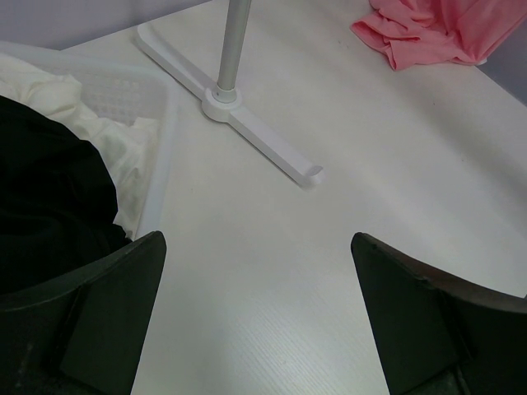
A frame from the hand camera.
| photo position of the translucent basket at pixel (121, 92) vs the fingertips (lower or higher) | Higher |
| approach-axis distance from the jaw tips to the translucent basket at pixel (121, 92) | 251 mm |
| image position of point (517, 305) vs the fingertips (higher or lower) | Lower |
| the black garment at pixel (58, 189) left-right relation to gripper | Left |
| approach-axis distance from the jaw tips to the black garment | 95 mm |
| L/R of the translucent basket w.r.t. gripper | Left |
